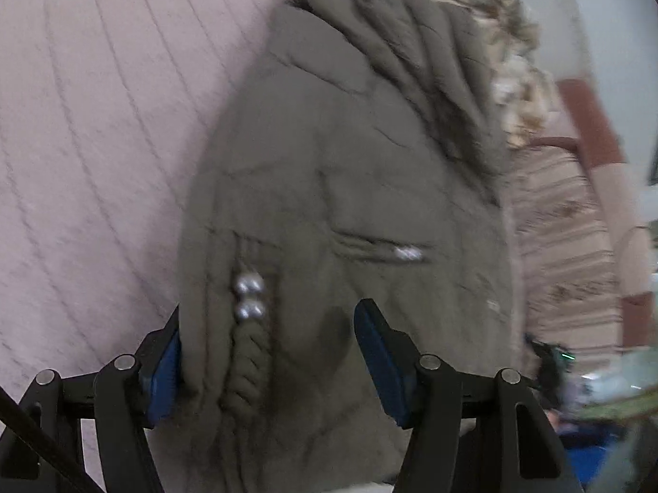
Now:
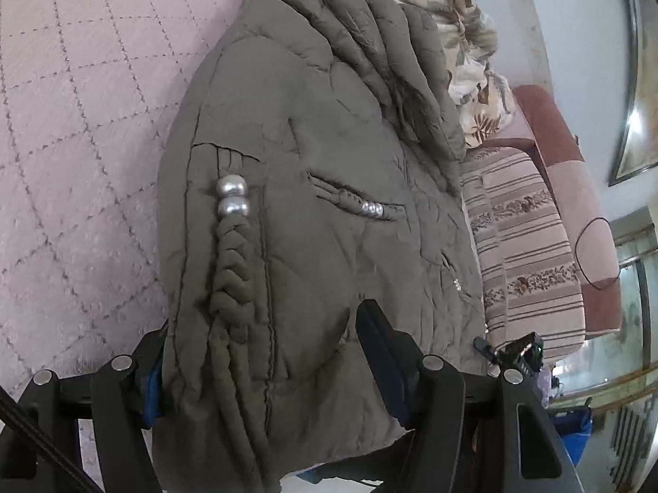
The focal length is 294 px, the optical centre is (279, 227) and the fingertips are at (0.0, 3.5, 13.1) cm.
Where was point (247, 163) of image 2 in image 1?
[265, 250]
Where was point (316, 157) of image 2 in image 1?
[348, 212]
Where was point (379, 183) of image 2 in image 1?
[416, 221]
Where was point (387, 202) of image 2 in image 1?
[423, 241]
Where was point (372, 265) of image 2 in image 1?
[401, 315]
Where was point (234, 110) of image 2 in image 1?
[260, 179]
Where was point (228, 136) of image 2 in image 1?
[247, 218]
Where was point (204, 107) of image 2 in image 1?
[224, 176]
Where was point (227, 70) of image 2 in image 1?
[251, 125]
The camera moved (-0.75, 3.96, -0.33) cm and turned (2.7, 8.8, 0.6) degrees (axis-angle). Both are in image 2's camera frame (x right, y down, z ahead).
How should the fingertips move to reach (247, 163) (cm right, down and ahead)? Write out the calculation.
In image 1: (265, 250)
Lens distortion: small
With the camera's turn undone = (265, 250) rotated by (-2.7, -8.8, -0.6) degrees = (219, 265)
Shift in y = 265 - 163 = 102 px
Pixels from centre = 265 - 227 = 38 px
Depth = (focal length * move down - pixels from centre * move ahead) / shift = (294 * 3.96 - 38 * (-0.33)) / 102 = (1164.24 - (-12.54)) / 102 = 1176.78 / 102 = 11.5 cm
Right of the camera = (x - centre x) * depth / focal length = (247 - 279) * 11.5 / 294 = -1.3 cm
Down from the camera = (y - centre y) * depth / focal length = (163 - 227) * 11.5 / 294 = -2.5 cm
From the fingertips = (right, down, depth) - fingertips = (-1.3, -2.5, 11.5) - (0.0, 3.5, 13.1) = (-1.3, -6.0, -1.6) cm
Would the fingertips close on that exact spot? no
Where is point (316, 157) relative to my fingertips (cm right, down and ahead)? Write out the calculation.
In image 1: (348, 212)
Lens distortion: small
With the camera's turn undone = (348, 212) rotated by (-2.7, -8.8, -0.6) degrees = (302, 226)
Shift in y = 226 - 157 = 69 px
Pixels from centre = 226 - 227 = -1 px
Depth = (focal length * move down - pixels from centre * move ahead) / shift = (294 * 3.96 - (-1) * (-0.33)) / 69 = (1164.24 - 0.33) / 69 = 1163.91 / 69 = 16.9 cm
Right of the camera = (x - centre x) * depth / focal length = (316 - 279) * 16.9 / 294 = 2.1 cm
Down from the camera = (y - centre y) * depth / focal length = (157 - 227) * 16.9 / 294 = -4.0 cm
From the fingertips = (right, down, depth) - fingertips = (2.1, -4.0, 16.9) - (0.0, 3.5, 13.1) = (2.1, -7.5, 3.8) cm
Would the fingertips close on that exact spot? no
